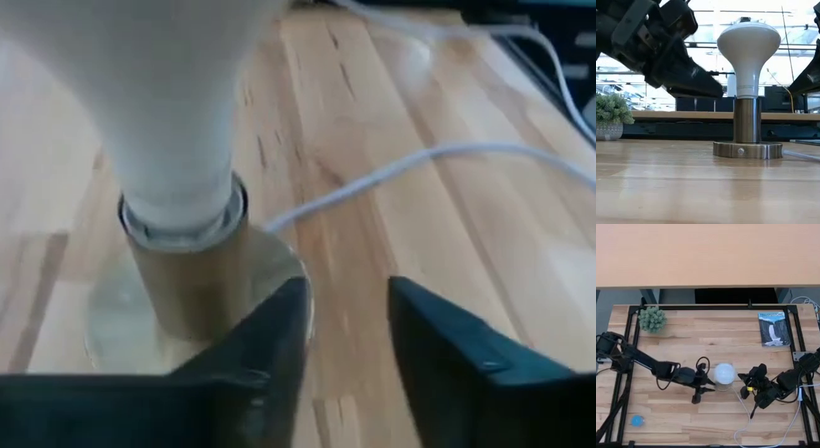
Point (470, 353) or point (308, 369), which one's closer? Point (470, 353) is closer.
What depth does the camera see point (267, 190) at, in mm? Roughly 249 millimetres from the viewpoint.
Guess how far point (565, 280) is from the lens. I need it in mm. 218 millimetres.
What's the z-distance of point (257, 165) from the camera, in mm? The camera is 263 millimetres from point (257, 165).
